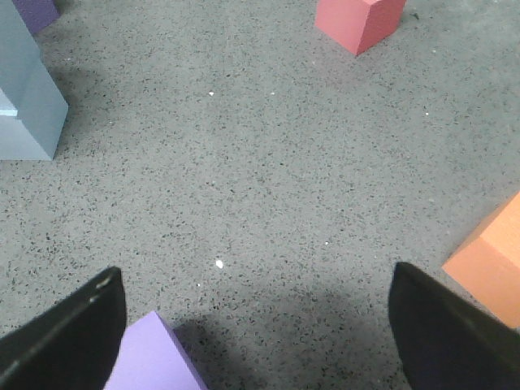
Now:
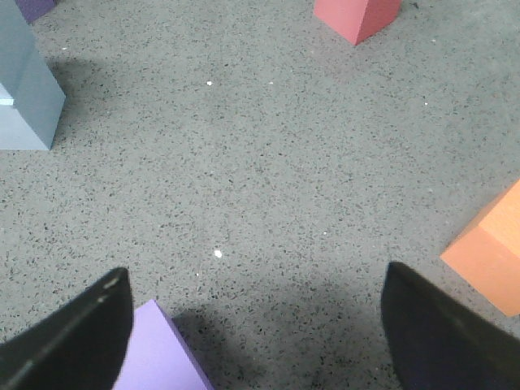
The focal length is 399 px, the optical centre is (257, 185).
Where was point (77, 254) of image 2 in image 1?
[79, 264]
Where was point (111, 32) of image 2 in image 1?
[114, 43]
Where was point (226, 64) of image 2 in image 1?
[228, 75]
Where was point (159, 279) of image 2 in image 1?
[160, 289]
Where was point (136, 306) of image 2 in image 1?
[137, 317]
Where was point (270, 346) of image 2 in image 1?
[271, 357]
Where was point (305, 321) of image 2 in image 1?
[306, 332]
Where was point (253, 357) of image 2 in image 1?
[254, 369]
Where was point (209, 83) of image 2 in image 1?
[211, 93]
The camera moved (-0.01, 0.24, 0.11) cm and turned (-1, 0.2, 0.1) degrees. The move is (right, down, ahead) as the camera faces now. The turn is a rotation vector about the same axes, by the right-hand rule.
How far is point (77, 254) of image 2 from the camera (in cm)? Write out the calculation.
Match in image 1: (79, 264)
Lens distortion: small
With the camera's turn undone = (79, 264) rotated by (1, -0.2, -0.1) degrees = (78, 257)
Parallax in y = 257 - 254 = 3 px, too small to triangulate
Depth by eye ≈ 29.8 cm
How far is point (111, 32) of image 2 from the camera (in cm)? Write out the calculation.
Match in image 1: (114, 43)
Lens distortion: small
With the camera's turn undone = (114, 43) rotated by (1, -0.2, -0.1) degrees = (111, 35)
Parallax in y = 35 - 32 = 3 px, too small to triangulate
Depth by eye ≈ 40.9 cm
